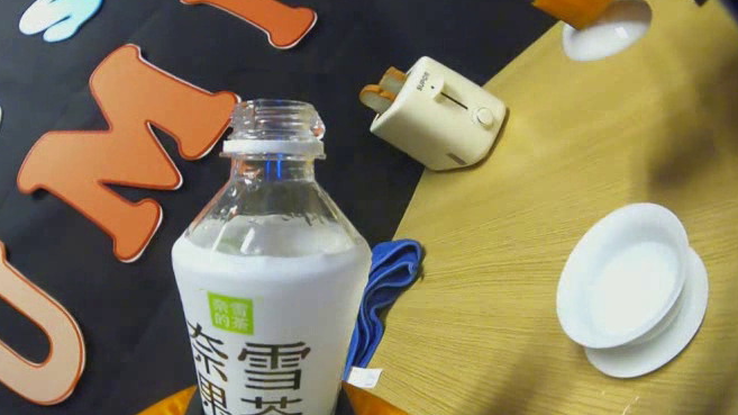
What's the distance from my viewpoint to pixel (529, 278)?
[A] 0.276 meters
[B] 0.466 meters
A
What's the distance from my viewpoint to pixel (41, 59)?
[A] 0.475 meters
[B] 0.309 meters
A
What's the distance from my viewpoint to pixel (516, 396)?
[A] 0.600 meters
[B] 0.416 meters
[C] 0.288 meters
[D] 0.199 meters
D
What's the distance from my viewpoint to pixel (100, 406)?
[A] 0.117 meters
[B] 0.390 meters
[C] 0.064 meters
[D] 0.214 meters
B
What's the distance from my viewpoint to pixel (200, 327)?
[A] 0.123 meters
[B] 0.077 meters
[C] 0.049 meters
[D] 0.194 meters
B
